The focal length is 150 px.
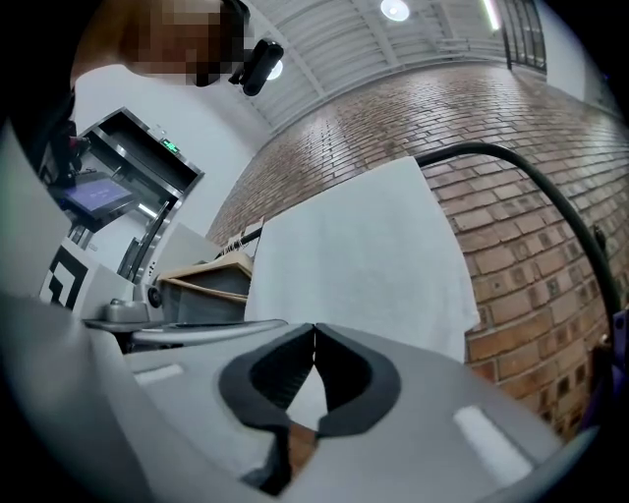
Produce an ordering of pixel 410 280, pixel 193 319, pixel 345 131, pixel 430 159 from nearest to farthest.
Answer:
pixel 410 280 → pixel 430 159 → pixel 193 319 → pixel 345 131

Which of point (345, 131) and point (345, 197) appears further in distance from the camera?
point (345, 131)

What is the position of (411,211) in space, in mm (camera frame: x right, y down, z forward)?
(144, -58, 197)

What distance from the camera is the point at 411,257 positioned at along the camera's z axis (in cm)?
17.4

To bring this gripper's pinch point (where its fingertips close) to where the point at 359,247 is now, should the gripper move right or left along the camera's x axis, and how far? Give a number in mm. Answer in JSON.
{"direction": "right", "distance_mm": 74}

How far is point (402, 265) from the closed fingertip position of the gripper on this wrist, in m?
0.143

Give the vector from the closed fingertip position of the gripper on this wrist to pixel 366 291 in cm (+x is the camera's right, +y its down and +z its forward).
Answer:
(7.5, 0.3, 8.5)

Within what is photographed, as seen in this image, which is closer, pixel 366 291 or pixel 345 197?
pixel 366 291

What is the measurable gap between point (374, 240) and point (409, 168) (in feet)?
0.527

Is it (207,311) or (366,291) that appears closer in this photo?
(366,291)

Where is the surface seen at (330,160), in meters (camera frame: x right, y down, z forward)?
(0.093, -0.551, 0.829)

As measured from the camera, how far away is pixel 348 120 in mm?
1091

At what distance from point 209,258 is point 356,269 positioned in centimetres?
109.0

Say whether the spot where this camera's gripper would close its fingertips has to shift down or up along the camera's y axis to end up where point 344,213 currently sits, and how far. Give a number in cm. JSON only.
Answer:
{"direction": "up", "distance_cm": 12.1}

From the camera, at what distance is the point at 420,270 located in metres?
0.162

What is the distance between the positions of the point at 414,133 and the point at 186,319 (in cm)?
118.9

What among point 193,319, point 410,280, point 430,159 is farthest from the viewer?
point 193,319

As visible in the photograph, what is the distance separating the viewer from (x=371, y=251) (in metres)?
0.210

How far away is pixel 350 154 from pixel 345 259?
776 millimetres

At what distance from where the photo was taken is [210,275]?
1.248 ft

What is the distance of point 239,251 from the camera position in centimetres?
46.0

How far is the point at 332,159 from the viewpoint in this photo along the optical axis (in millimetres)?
824

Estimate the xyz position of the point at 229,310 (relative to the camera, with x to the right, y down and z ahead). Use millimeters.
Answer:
(-243, 172, 368)

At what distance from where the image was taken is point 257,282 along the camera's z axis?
32.3cm

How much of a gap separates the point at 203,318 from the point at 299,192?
2.505ft

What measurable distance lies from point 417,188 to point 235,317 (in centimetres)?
51.6

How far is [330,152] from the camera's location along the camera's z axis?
0.889 m
